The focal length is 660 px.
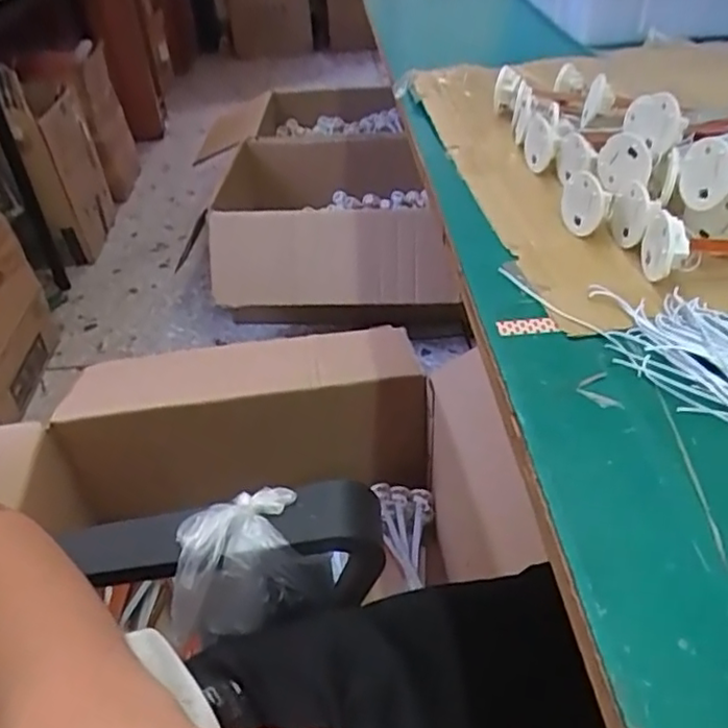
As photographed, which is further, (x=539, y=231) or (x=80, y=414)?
(x=80, y=414)

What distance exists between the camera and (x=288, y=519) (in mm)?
466

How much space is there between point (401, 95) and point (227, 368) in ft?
1.767

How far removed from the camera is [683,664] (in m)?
0.214

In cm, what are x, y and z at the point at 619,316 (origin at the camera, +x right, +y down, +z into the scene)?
(13.5, -2.5, 34.9)

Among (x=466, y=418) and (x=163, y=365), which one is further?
(x=163, y=365)

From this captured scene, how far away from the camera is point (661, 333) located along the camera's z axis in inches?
13.24

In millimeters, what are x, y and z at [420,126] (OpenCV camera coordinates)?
(55, -230, 636)

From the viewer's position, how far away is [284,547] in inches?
17.70

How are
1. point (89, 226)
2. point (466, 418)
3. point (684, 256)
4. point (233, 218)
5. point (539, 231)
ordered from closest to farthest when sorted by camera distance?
point (684, 256), point (539, 231), point (466, 418), point (233, 218), point (89, 226)

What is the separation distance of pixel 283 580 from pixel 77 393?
702 millimetres

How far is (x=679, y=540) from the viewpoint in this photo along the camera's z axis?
249 millimetres

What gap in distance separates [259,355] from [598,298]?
84.5 cm

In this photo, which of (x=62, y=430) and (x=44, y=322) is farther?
(x=44, y=322)

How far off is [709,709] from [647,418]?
12.7cm

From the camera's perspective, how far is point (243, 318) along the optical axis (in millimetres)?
1720

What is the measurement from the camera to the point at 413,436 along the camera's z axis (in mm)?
1063

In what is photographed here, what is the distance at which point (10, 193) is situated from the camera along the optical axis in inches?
74.08

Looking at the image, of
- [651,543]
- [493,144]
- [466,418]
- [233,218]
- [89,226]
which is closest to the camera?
[651,543]

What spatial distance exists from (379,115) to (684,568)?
2491 millimetres

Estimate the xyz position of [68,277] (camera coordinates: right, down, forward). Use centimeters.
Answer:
(-93.4, -27.2, 207.7)

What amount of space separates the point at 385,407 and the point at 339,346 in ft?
0.536

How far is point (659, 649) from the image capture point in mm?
218
